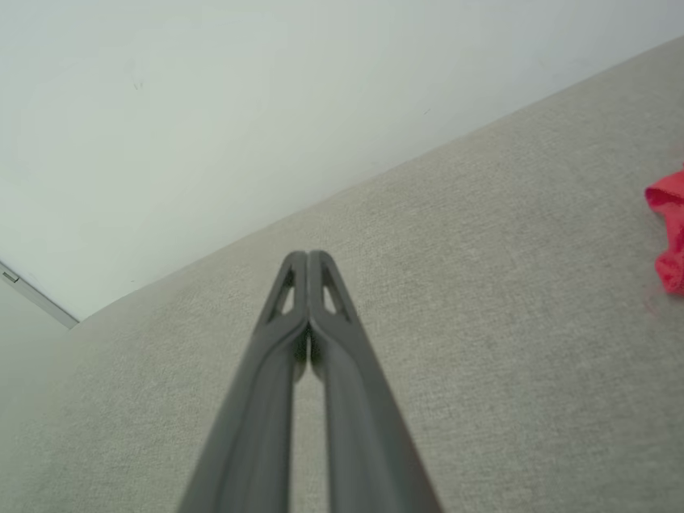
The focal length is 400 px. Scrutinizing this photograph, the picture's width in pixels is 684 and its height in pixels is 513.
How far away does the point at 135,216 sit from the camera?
0.782 meters

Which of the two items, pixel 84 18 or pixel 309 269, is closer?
pixel 309 269

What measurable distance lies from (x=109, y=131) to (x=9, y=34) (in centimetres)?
20.9

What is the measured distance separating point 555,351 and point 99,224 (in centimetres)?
87.7

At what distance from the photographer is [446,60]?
566mm

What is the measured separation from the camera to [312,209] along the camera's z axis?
51.1cm

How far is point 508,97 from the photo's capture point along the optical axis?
596 millimetres

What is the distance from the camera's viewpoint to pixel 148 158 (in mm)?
695

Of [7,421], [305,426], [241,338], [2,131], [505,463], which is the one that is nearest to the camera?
[505,463]

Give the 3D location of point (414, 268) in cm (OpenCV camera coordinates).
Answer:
(5.6, 0.9, 31.5)

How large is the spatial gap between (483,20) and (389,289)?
1.435 ft

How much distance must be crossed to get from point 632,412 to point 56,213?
98.4 cm

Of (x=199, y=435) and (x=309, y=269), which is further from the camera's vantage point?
(x=199, y=435)

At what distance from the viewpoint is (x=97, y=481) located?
0.317 metres

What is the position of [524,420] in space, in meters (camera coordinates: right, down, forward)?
(0.090, 0.081, 0.205)

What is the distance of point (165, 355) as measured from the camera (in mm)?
406

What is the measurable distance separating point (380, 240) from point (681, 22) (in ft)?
1.718

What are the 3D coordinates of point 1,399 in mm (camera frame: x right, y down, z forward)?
(-779, 331, 821)

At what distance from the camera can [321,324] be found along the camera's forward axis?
0.079m

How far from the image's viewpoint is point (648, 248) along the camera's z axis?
236mm

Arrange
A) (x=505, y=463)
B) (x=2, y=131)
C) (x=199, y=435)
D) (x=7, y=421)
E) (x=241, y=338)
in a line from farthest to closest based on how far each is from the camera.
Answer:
(x=2, y=131) > (x=7, y=421) > (x=241, y=338) > (x=199, y=435) > (x=505, y=463)

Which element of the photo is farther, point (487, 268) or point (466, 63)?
point (466, 63)

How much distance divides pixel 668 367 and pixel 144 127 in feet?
2.419
